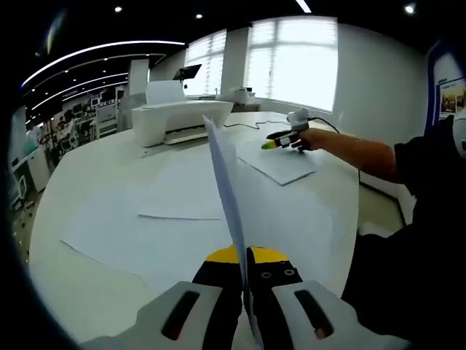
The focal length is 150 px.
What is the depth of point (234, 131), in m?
0.743
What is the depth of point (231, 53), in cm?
252.8
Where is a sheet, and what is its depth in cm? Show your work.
Pixel: (287, 165)
Edge pixels: (237, 152), (311, 173)
Size in pixels = √((311 - 237)² + (173 - 152)²) = 77 px
Actual size ≈ 23.6 cm
Distance = focal length · actual size / size in pixels = 150 · 23.6 / 77 = 46.0 cm
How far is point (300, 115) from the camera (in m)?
0.467
